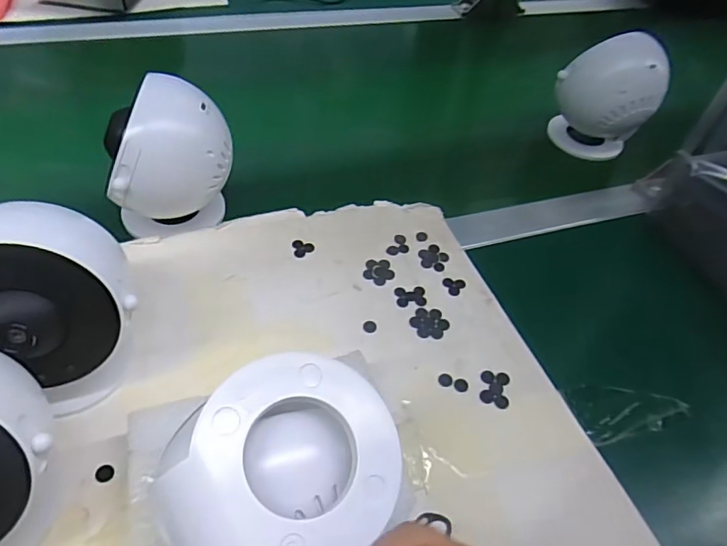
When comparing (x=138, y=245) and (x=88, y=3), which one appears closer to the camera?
(x=138, y=245)

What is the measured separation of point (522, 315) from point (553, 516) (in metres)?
0.442

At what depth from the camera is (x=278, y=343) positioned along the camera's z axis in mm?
384

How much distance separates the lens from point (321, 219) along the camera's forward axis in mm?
462

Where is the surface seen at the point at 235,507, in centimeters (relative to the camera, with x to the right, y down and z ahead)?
(-4.8, 8.7, 19.3)

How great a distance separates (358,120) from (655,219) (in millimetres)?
1178

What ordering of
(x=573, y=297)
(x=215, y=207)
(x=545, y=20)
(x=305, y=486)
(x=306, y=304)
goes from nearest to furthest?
1. (x=305, y=486)
2. (x=306, y=304)
3. (x=215, y=207)
4. (x=573, y=297)
5. (x=545, y=20)

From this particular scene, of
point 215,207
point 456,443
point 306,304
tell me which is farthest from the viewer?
point 215,207

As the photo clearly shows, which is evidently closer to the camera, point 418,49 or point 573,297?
point 573,297

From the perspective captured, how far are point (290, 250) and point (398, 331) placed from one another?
117mm

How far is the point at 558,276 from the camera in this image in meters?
0.675

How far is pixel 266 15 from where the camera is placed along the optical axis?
2.477 feet

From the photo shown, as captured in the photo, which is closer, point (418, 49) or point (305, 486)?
point (305, 486)

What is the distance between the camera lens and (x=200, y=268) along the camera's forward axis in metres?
0.416

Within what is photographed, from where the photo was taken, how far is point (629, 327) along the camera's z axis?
1.868ft

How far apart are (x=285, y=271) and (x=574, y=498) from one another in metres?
0.265

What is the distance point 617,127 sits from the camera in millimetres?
548

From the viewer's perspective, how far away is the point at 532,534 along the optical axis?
0.312m

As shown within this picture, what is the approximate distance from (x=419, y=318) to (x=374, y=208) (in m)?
0.123

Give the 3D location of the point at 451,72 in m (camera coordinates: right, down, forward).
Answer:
(0.161, -0.369, 0.952)

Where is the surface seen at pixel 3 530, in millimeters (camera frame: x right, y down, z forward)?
(-169, 121, 243)

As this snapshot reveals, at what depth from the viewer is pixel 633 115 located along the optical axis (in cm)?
53.3

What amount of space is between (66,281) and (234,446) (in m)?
0.151
